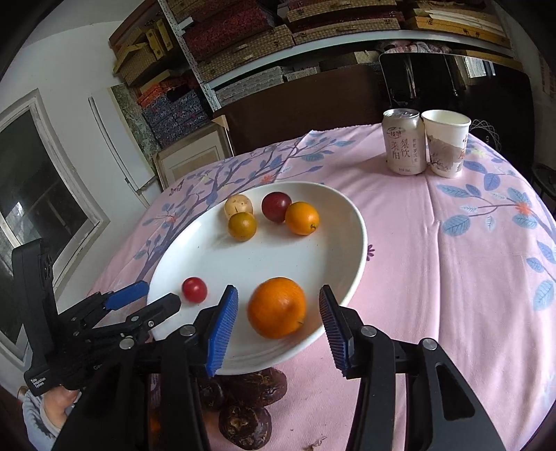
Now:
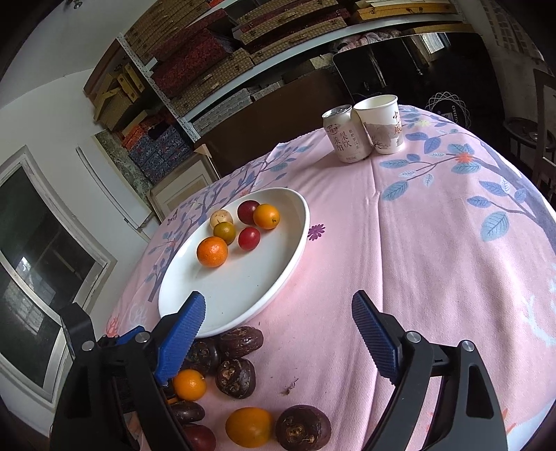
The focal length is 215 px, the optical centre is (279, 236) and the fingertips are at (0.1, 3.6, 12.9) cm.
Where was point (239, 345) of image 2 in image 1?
[261, 398]
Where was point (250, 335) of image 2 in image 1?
[275, 386]
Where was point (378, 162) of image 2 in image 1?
[435, 184]
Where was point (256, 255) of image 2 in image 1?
[283, 263]
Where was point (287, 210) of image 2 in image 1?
[329, 216]
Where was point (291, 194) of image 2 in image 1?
[336, 197]
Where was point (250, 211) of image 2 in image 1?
[279, 207]
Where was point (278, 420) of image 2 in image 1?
out of view
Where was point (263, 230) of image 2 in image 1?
[294, 234]
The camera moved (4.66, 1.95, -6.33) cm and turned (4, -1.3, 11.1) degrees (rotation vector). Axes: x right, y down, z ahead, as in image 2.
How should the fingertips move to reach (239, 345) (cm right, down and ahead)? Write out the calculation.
Same point in image 1: (261, 398)
Lens distortion: too large to triangulate
Depth ≈ 16.9 cm
Right of the camera ≈ -3.5 cm
Down from the camera ≈ 9.6 cm
From the fingertips = (right, down, depth) - fingertips = (-3.5, 9.6, 16.9) - (0.1, 3.6, 12.9) = (-3.6, 6.0, 4.0) cm
Is that point where the fingertips would close? no
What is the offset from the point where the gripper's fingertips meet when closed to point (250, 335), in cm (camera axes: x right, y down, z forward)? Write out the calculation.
Same point in image 1: (275, 386)
Lens distortion: too large to triangulate
Depth ≈ 17.6 cm
Right of the camera ≈ -2.6 cm
Down from the camera ≈ 8.8 cm
From the fingertips = (right, down, depth) - fingertips = (-2.6, 8.8, 17.6) - (0.1, 3.6, 12.9) = (-2.7, 5.2, 4.7) cm
Is that point where the fingertips would close? no
